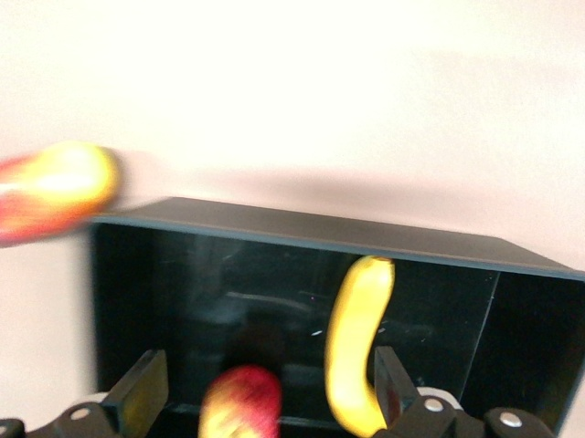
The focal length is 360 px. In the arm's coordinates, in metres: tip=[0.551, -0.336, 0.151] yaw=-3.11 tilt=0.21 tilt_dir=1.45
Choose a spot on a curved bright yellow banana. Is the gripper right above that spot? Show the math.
Curved bright yellow banana: at (364, 294)
Spot straight below the gripper: (289, 242)
Error right in the picture ≈ 0.063 m
Error up in the picture ≈ -0.034 m
Picture right, in the arm's axes = (cos(yaw), sin(yaw)) = (cos(-3.11), sin(-3.11)) = (-1.000, -0.032)
Picture up, in the arm's axes = (-sin(yaw), cos(yaw)) = (0.032, -1.000)
Move = error right × picture right + error up × picture up = 0.063 × (-1.000, -0.032) + (-0.034) × (0.032, -1.000) = (-0.064, 0.032) m
New position = tip + move = (0.551, -0.336) + (-0.064, 0.032) = (0.487, -0.304) m
Length of the move = √((-0.064)² + 0.032²) = 0.072 m
Lined up (within 0.02 m)? 0.072 ≥ 0.02, so no
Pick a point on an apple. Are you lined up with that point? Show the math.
Apple: at (242, 401)
Spot straight below the gripper: (289, 242)
Error right in the picture ≈ -0.039 m
Error up in the picture ≈ -0.120 m
Picture right, in the arm's axes = (cos(yaw), sin(yaw)) = (cos(-3.11), sin(-3.11)) = (-1.000, -0.032)
Picture up, in the arm's axes = (-sin(yaw), cos(yaw)) = (0.032, -1.000)
Move = error right × picture right + error up × picture up = -0.039 × (-1.000, -0.032) + (-0.120) × (0.032, -1.000) = (0.035, 0.121) m
New position = tip + move = (0.551, -0.336) + (0.035, 0.121) = (0.586, -0.215) m
Length of the move = √(0.035² + 0.121²) = 0.126 m
Lined up (within 0.02 m)? 0.126 ≥ 0.02, so no
